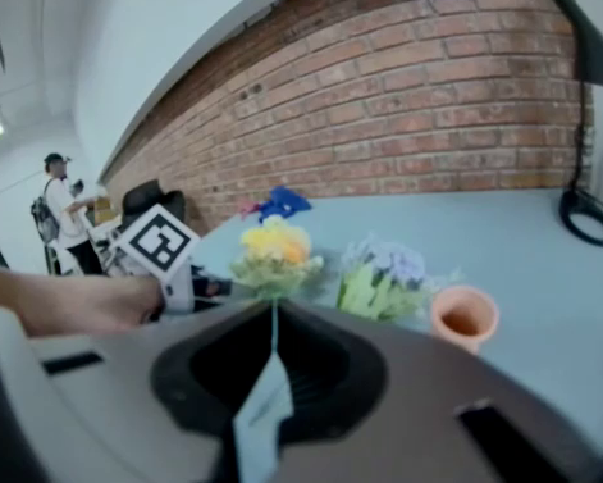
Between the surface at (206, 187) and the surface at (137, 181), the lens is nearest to the surface at (206, 187).
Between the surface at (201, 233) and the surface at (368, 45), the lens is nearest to the surface at (368, 45).
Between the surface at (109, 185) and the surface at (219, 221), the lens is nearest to the surface at (219, 221).
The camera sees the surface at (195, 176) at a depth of 95.9 cm.
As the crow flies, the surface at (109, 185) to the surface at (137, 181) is 188.5 cm.
